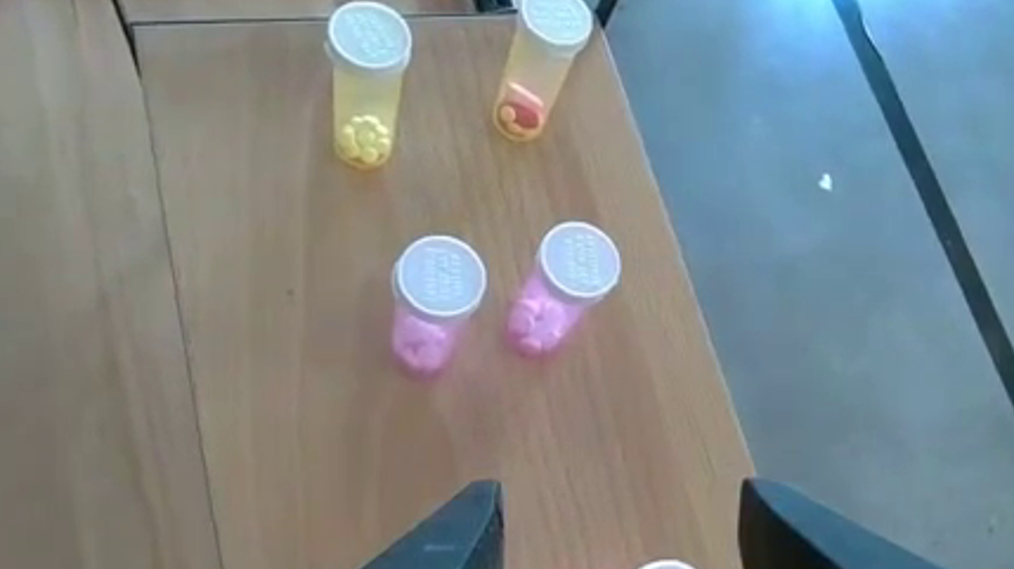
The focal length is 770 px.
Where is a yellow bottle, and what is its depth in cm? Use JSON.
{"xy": [369, 38], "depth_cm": 24.4}
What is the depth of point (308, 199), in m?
0.286
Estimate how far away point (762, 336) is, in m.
1.497
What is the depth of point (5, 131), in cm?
40.8
